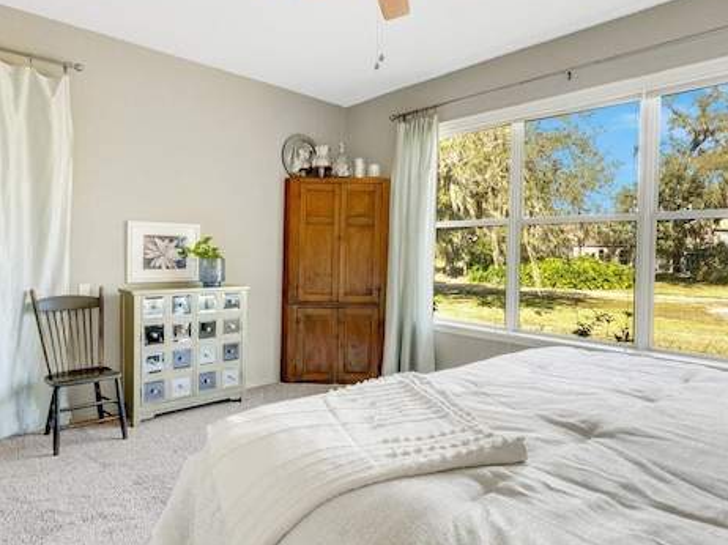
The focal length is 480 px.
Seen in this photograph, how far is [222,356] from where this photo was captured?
369 cm

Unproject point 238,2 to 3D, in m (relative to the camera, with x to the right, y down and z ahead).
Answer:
(-0.75, -1.62, 2.82)

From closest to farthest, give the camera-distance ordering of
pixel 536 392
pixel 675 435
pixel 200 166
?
pixel 675 435
pixel 536 392
pixel 200 166

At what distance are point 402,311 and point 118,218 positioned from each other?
234cm

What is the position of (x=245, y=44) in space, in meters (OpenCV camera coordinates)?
(-0.86, -1.65, 3.42)

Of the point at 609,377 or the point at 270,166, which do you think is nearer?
the point at 609,377

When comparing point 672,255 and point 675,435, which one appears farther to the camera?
point 672,255

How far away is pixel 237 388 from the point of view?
12.4 feet

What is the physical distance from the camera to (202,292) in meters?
3.55

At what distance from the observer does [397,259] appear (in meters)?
4.18

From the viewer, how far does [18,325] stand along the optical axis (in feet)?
9.68

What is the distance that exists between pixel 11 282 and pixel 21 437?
96 cm

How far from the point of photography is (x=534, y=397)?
5.25 feet

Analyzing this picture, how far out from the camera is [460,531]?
82cm

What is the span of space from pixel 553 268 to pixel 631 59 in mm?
1437

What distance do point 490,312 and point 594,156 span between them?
138 cm

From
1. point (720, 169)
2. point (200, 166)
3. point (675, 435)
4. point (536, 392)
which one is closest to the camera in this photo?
point (675, 435)

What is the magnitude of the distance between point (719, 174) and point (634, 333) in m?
1.05

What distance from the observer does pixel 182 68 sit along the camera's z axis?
12.1ft

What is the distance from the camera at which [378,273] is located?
4.36m

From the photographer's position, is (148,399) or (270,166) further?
(270,166)

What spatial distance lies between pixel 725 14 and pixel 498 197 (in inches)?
67.9

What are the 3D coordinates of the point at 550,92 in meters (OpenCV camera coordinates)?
(1.29, -1.26, 3.35)
